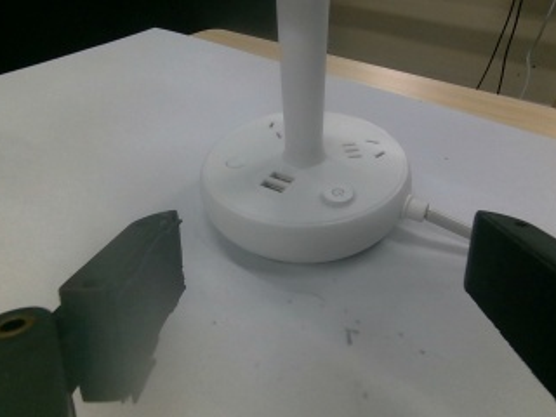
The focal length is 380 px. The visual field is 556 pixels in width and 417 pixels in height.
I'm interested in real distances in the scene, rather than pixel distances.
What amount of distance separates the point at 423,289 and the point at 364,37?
4.775 ft

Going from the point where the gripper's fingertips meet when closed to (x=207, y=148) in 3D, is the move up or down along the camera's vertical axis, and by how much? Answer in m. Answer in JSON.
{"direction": "up", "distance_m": 0.050}

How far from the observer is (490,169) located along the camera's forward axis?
24.0 centimetres

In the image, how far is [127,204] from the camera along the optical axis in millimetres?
234

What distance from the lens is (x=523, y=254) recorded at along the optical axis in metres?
0.080

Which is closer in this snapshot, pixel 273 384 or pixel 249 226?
pixel 273 384

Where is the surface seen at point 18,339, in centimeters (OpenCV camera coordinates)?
(-4.0, 2.0, 5.9)

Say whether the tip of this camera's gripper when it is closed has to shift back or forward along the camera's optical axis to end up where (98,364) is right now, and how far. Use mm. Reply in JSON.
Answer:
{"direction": "back", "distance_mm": 44}

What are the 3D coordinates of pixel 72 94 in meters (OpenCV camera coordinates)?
(-0.197, -0.109, 0.366)

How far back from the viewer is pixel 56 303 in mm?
180

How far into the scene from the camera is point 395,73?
0.415 meters

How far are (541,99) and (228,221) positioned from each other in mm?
1366

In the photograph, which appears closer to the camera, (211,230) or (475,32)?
(211,230)

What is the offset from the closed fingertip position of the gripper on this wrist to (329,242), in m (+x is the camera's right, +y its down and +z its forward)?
(0.011, 0.009, 0.061)

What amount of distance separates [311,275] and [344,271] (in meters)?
0.016

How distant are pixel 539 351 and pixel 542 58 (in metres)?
1.373

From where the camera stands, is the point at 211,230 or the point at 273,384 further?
the point at 211,230

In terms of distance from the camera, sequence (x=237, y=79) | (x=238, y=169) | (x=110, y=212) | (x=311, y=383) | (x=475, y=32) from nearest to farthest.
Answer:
(x=311, y=383), (x=238, y=169), (x=110, y=212), (x=237, y=79), (x=475, y=32)

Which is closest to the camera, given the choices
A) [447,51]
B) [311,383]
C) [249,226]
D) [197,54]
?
[311,383]

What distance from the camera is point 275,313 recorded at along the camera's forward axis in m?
0.169

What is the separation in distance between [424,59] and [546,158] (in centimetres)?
124.4

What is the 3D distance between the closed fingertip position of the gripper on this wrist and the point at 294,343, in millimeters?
68

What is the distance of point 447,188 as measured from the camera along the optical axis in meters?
0.228

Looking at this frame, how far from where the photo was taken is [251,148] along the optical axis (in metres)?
0.219

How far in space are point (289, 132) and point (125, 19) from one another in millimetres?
645

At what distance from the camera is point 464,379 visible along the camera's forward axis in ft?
0.463

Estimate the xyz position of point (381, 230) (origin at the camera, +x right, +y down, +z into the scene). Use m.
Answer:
(0.050, 0.011, 0.181)
